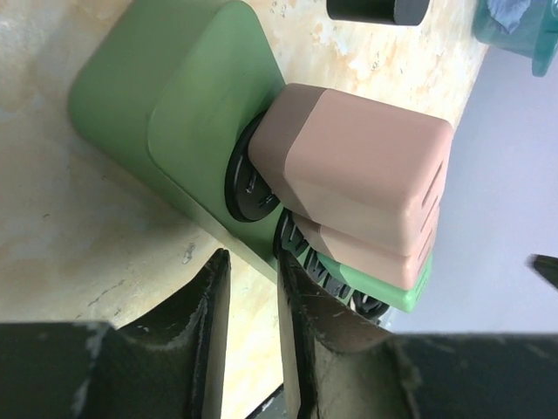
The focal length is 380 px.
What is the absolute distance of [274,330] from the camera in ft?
0.863

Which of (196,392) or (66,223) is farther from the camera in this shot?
(66,223)

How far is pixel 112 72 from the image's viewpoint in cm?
8.3

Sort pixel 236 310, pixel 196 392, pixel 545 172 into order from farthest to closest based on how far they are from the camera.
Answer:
pixel 545 172, pixel 236 310, pixel 196 392

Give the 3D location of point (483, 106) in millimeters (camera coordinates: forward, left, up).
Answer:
(675, -354, 178)

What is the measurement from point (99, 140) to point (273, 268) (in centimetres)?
9.0

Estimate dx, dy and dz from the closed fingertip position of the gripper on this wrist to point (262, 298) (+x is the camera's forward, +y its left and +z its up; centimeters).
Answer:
(7.9, 0.0, -3.5)

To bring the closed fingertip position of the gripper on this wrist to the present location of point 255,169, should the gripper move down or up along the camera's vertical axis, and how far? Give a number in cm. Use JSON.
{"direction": "up", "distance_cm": 3.1}

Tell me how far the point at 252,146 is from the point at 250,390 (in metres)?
0.226

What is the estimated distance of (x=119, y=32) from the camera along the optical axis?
0.289ft

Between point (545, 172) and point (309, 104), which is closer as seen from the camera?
point (309, 104)

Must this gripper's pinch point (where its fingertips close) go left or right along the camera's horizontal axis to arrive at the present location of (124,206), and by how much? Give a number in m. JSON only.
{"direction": "left", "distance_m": 0.038}

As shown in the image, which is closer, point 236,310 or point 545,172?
point 236,310

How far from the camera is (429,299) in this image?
0.775 m

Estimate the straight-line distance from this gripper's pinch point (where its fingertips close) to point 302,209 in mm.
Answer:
38

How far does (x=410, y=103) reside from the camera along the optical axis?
34.1cm

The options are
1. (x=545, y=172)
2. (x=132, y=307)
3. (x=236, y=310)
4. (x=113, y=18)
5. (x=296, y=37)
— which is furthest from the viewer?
(x=545, y=172)

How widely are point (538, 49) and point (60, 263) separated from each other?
1.513 feet

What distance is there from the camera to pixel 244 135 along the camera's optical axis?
0.334 feet

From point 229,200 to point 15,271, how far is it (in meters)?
0.059

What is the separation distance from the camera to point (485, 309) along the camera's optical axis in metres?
0.722

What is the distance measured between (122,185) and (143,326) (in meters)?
0.052

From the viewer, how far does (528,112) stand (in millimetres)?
644

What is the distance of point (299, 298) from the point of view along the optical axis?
0.314ft

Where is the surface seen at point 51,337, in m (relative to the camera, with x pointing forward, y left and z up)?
(0.032, 0.020, -0.011)

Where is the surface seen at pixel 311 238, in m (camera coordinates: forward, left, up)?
(0.149, -0.013, -0.011)
